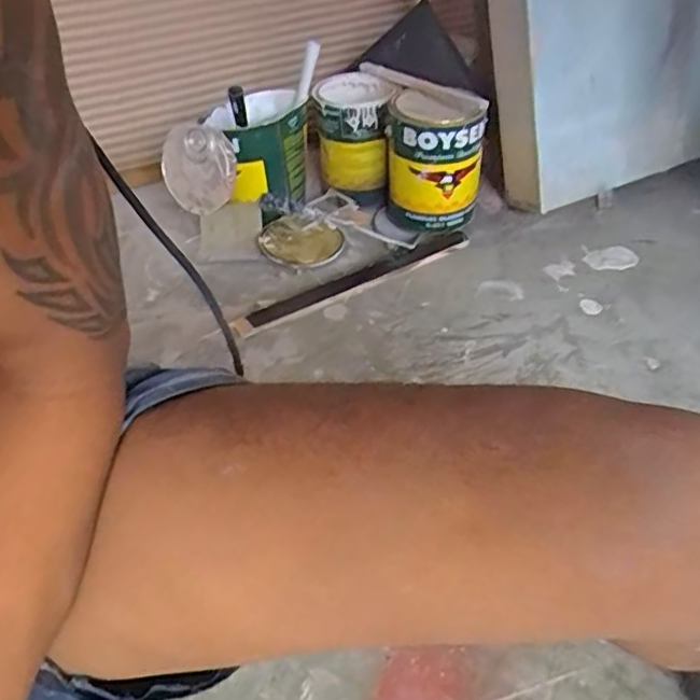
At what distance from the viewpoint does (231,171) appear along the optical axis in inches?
44.26

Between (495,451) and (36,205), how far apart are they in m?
0.19

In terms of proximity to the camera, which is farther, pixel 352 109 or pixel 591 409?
pixel 352 109

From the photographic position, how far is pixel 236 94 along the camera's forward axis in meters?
1.04

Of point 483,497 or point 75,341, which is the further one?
point 75,341

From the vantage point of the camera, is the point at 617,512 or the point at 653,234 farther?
the point at 653,234

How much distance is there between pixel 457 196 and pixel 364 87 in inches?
12.22

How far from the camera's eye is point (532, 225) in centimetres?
128.2

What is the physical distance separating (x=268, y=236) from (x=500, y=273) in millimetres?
434

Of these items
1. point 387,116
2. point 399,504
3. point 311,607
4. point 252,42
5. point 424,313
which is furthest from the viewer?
point 252,42

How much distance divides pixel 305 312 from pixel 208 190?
0.974 feet

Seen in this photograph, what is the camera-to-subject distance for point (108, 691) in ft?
1.17

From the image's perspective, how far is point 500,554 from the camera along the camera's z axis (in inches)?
9.44

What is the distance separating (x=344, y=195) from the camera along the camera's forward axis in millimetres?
1260

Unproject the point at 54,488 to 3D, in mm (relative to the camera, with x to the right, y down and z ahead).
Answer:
(-145, 68, 311)

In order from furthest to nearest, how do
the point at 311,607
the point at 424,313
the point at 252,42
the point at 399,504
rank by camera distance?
the point at 252,42 → the point at 424,313 → the point at 311,607 → the point at 399,504

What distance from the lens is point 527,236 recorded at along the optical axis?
4.121ft

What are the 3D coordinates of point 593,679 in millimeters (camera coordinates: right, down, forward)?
(233, 315, 606)

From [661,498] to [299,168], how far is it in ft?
3.58

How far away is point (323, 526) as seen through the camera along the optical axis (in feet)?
0.90

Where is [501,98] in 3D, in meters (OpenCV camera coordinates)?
(0.279, -0.464, 1.170)

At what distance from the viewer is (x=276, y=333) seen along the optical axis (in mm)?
1002

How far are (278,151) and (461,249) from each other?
38.0 cm
